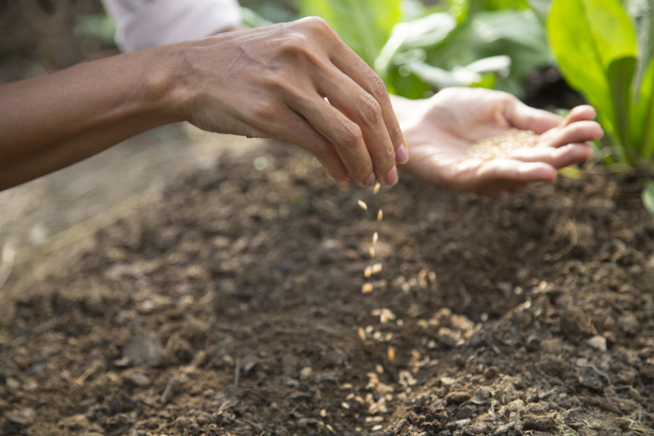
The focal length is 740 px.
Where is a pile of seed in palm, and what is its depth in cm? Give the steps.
Pixel: (502, 143)
Endpoints: (467, 154), (538, 135)
Apparent size = √((538 − 467)² + (154 − 135)²) = 73 px
Real size ≈ 4.5 cm
Distance = focal length × real size / apparent size = 740 × 4.5 / 73 = 45.6 cm
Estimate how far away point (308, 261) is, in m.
0.519
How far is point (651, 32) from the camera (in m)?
0.505
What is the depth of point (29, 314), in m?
0.507
